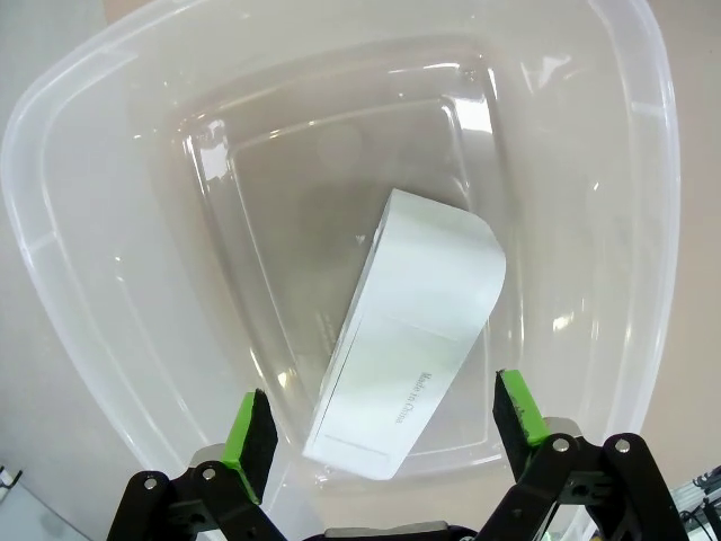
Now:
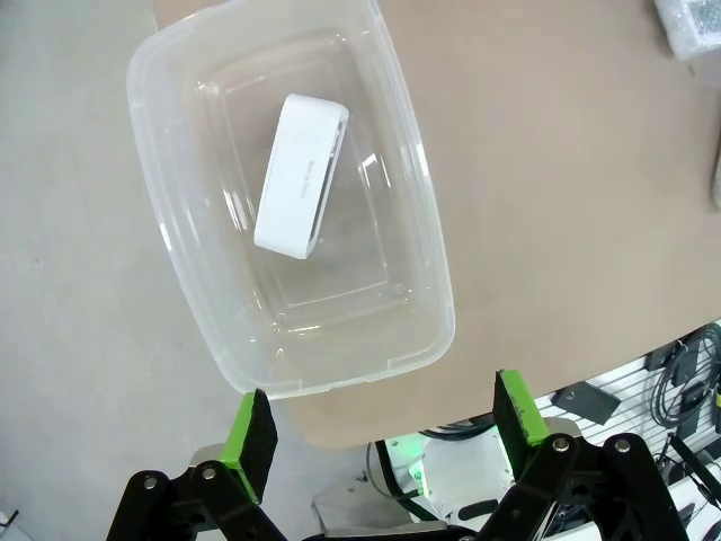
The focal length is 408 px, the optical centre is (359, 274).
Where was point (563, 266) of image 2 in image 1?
[690, 409]
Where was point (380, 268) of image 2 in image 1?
[479, 429]
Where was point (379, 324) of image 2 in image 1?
[462, 480]
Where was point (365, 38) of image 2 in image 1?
[528, 67]
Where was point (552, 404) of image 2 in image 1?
hidden
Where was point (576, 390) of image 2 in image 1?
hidden
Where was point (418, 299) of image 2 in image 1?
hidden
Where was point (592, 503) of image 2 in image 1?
on the gripper
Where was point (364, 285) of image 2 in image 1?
[453, 446]
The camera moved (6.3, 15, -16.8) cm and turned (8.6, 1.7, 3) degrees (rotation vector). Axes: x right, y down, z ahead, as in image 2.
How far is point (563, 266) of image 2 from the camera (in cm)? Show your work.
Same point in image 1: (690, 409)
Lens distortion: too large to triangulate
Depth by eye ≈ 41.5 cm
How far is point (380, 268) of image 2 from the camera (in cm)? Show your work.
Same point in image 1: (479, 429)
Lens distortion: too large to triangulate
Depth by eye ≈ 41.8 cm
